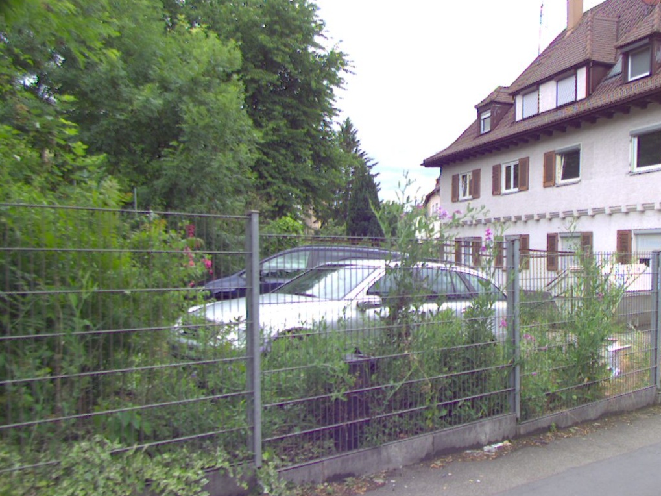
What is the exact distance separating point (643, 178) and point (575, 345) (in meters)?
14.9

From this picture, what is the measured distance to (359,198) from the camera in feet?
129

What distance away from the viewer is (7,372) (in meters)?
3.88

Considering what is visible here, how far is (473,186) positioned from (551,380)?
23.5 m

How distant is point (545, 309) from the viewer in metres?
5.54

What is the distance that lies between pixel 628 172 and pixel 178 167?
46.0ft

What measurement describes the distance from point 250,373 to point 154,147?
29.5 feet

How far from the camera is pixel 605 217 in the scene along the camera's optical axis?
2052 centimetres

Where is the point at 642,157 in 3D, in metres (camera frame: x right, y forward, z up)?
(9.70, 19.52, 2.70)

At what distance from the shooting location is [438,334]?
5.14m

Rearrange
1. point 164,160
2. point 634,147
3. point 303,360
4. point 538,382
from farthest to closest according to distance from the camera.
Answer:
point 634,147
point 164,160
point 538,382
point 303,360

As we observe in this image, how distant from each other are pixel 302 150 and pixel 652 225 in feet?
49.0

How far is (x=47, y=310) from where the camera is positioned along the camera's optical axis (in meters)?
4.15

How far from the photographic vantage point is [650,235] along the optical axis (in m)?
18.8

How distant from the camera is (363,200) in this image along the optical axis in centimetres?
3904

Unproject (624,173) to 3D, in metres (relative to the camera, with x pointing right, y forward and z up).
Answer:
(9.11, 19.50, 2.24)

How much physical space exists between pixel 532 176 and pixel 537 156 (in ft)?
2.59

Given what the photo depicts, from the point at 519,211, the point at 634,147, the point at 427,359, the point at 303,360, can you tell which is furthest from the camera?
the point at 519,211

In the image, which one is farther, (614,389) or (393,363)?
(614,389)

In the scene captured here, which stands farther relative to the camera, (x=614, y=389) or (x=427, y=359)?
(x=614, y=389)

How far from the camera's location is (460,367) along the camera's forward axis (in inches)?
205

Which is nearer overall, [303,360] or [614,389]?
[303,360]

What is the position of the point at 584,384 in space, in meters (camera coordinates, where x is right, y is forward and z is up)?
(2.51, 6.16, -1.30)
